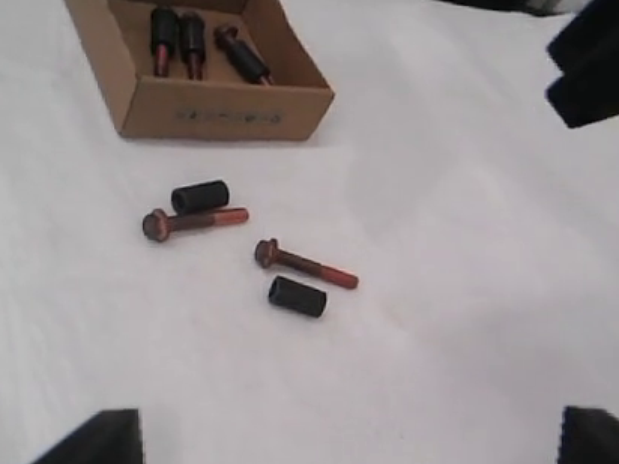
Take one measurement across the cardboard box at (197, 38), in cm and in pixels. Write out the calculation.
Actual size ≈ 15.6 cm
Edge pixels: (80, 38), (296, 38)
Size in pixels = 296 - 80 = 216 px
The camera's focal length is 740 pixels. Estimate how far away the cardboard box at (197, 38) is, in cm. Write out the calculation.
Distance = focal length · actual size / size in pixels = 740 · 15.6 / 216 = 53.4 cm
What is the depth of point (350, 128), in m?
0.599
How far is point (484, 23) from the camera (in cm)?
82.1
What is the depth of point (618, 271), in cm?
64.9
